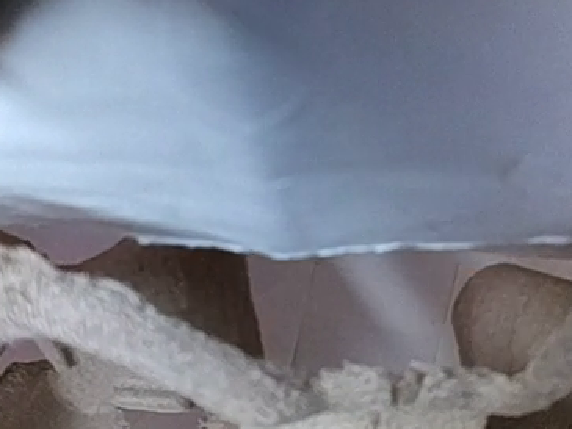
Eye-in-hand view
the spot at (x=207, y=365) distance from viewpoint (cm) = 5.9
measured distance the spot at (x=544, y=393) to the spot at (x=568, y=378) (cm) = 0.4
line length the spot at (x=384, y=409) to the spot at (x=207, y=365) (cm) = 2.2
measured depth of the spot at (x=384, y=409) (cm) = 6.1
depth at the spot at (x=568, y=378) (cm) = 6.0
